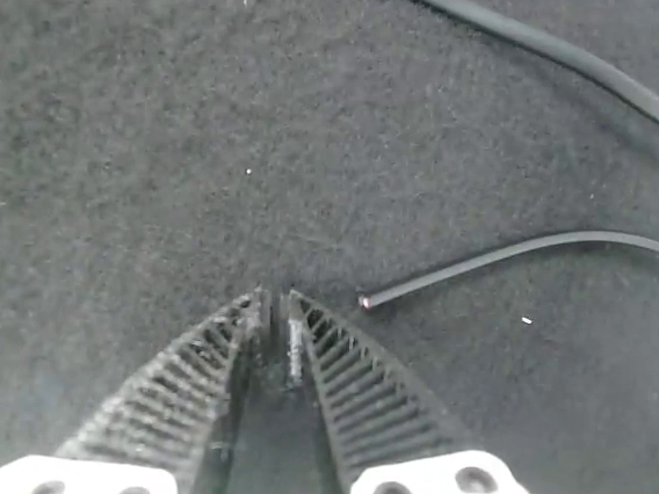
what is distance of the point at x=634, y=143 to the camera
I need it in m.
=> ~0.157 m
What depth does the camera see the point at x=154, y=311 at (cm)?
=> ~13.0 cm
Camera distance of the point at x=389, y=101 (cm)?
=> ~14.4 cm
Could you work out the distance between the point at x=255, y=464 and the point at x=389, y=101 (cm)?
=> ~10.4 cm
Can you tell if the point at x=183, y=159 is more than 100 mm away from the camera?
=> yes
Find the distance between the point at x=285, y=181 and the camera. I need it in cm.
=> ~14.1 cm
